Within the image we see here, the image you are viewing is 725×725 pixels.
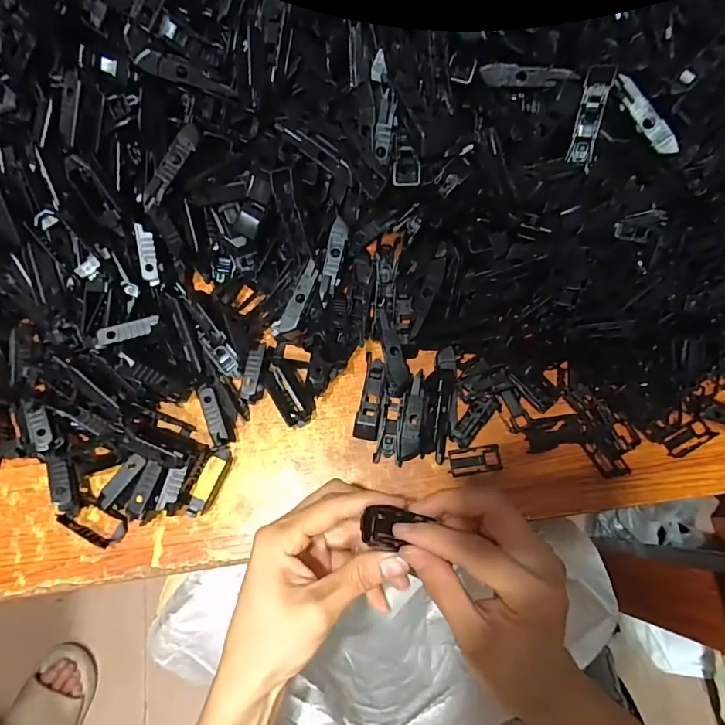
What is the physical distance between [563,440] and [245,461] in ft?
0.789

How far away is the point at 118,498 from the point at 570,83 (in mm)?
424

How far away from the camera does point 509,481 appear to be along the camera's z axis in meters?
0.335

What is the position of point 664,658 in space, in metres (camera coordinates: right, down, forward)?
(0.534, 0.523, 0.780)

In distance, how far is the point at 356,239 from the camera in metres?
0.358

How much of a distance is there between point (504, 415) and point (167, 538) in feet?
0.871

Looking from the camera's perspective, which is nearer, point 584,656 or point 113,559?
point 584,656

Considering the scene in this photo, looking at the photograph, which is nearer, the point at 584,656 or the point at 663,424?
the point at 584,656

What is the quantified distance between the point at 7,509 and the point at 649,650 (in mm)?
1000

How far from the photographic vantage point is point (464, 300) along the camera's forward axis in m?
0.353

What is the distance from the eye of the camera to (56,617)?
861 mm

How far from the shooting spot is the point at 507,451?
1.115 feet

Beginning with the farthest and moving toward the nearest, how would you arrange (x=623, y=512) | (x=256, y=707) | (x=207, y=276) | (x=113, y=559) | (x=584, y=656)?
(x=623, y=512)
(x=207, y=276)
(x=113, y=559)
(x=584, y=656)
(x=256, y=707)

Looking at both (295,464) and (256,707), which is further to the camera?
(295,464)

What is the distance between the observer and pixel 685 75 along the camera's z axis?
0.293m

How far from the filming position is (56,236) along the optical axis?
1.034ft

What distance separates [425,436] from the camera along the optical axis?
0.327 meters

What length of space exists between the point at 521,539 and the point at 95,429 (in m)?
0.290

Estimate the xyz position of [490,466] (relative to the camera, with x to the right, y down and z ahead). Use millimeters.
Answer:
(96, 78, 334)

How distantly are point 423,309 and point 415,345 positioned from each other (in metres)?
0.031

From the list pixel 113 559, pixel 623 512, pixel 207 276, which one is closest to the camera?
pixel 113 559

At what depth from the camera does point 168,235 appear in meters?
0.345

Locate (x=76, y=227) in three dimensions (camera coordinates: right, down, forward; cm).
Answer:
(-20.0, -9.4, 31.8)
